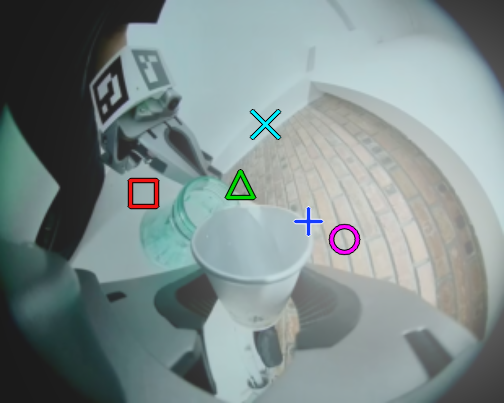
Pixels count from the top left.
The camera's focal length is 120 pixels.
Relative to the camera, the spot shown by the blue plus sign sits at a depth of 42.2cm.
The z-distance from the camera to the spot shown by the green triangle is 96.6cm.
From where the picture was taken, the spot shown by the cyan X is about 98.7cm away.
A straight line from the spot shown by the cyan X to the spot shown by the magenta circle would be 110.7cm long.
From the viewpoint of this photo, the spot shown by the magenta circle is 30.7cm away.
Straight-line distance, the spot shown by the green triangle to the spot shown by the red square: 76.7cm.
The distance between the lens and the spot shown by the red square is 23.1cm.
